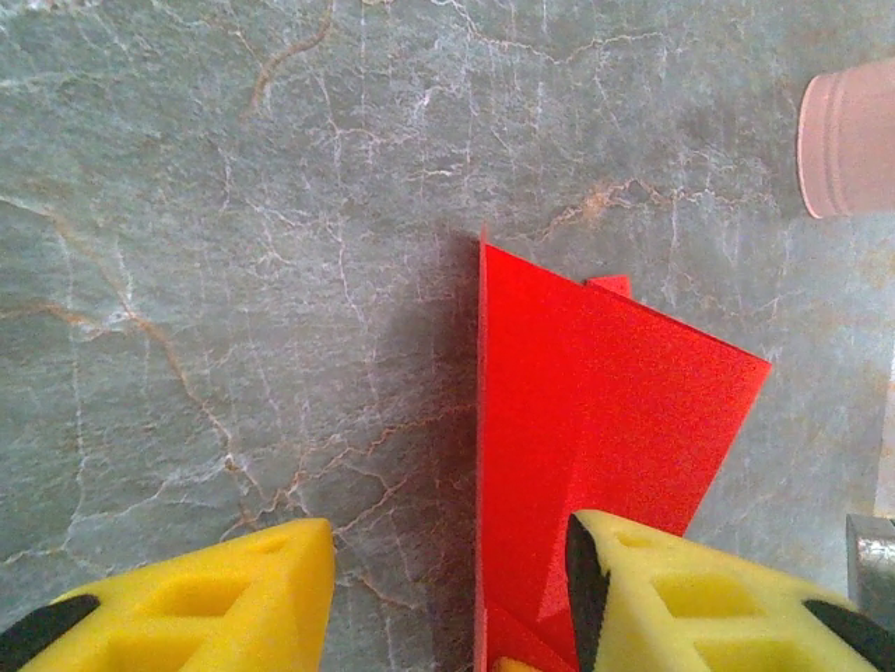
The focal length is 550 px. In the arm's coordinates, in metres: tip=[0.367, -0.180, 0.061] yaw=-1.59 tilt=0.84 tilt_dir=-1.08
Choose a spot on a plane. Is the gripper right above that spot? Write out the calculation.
Plane: at (589, 420)
Going straight down, the gripper lands at: (305, 476)
Gap right in the image ≈ 0.086 m
Gap up in the image ≈ 0.003 m
Image right, in the arm's axes = (cos(yaw), sin(yaw)) = (cos(-1.59), sin(-1.59)) = (-0.019, -1.000)
Image up, in the arm's axes = (-sin(yaw), cos(yaw)) = (1.000, -0.019)
Move = gap right · image right + gap up · image up = 0.086 · (-0.019, -1.000) + 0.003 · (1.000, -0.019) = (0.001, -0.086) m
Goal = tip + move = (0.367, -0.180) + (0.001, -0.086) = (0.368, -0.266) m
Length of the move = √(0.001² + (-0.086)²) = 0.086 m
Lined up (within 0.02 m)? 0.086 ≥ 0.02, so no
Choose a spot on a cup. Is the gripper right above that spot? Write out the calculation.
Cup: at (849, 137)
Going straight down, the gripper lands at: (305, 476)
Gap right in the image ≈ 0.336 m
Gap up in the image ≈ 0.129 m
Image right, in the arm's axes = (cos(yaw), sin(yaw)) = (cos(-1.59), sin(-1.59)) = (-0.019, -1.000)
Image up, in the arm's axes = (-sin(yaw), cos(yaw)) = (1.000, -0.019)
Move = gap right · image right + gap up · image up = 0.336 · (-0.019, -1.000) + 0.129 · (1.000, -0.019) = (0.123, -0.338) m
Goal = tip + move = (0.367, -0.180) + (0.123, -0.338) = (0.490, -0.518) m
Length of the move = √(0.123² + (-0.338)²) = 0.360 m
Lined up (within 0.02 m)? 0.360 ≥ 0.02, so no
